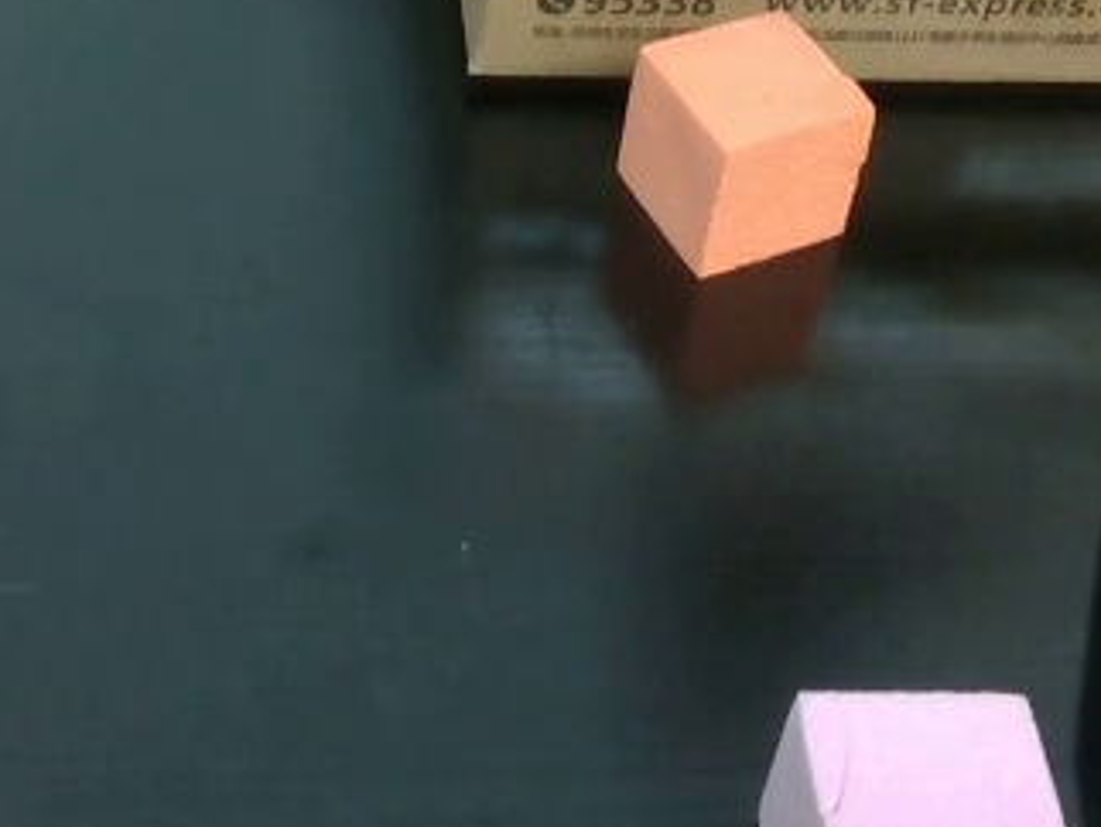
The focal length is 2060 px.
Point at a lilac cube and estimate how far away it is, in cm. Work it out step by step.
Location: (924, 808)
Edge pixels: (760, 797), (1058, 797)
Apparent span = 1058 − 760 = 298 px
True span ≈ 4.5 cm
Distance = focal length × true span ÷ apparent span = 2060 × 4.5 ÷ 298 = 31.1 cm
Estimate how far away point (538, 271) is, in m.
0.427
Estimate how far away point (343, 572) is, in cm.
36.5
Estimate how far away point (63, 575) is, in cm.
35.9
